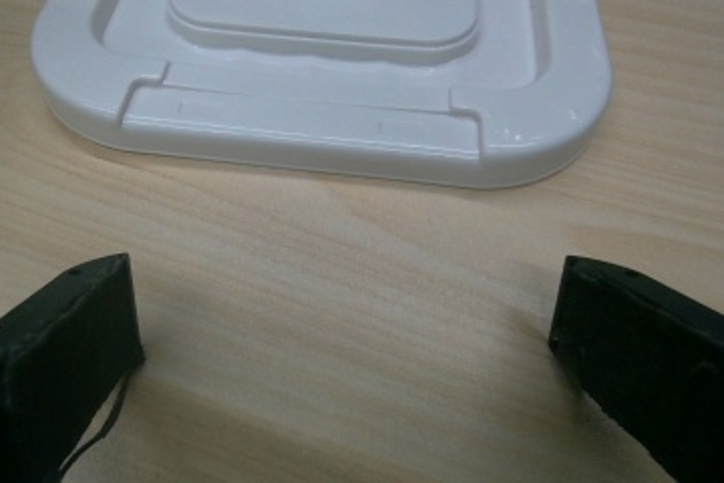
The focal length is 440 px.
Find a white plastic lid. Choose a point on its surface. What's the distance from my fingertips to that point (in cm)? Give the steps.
Where the fingertips would meet: at (339, 267), depth ≈ 11.2 cm
White plastic lid: at (322, 85), depth ≈ 12.7 cm
Ahead = object depth − fingertip depth = 12.7 − 11.2 = 1.5 cm
Right of the fingertips ≈ -0.4 cm
Down from the fingertips ≈ -5.2 cm
Straight-line distance = √(ahead² + right² + down²) = √(1.5² + (-0.4)² + (-5.2)²) = 5.4 cm
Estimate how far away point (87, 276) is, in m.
0.070
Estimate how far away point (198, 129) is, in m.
0.114
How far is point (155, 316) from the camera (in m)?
0.101
